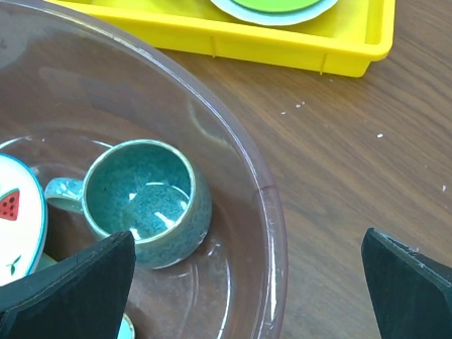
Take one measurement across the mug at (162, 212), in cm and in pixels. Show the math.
Actual size: about 11.0 cm
Opposite edges: (94, 163), (201, 240)
Size in the image = sqrt((201 - 94)^2 + (240 - 163)^2) = 132 px
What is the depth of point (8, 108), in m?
0.403
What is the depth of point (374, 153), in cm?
42.4
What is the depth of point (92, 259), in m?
0.112
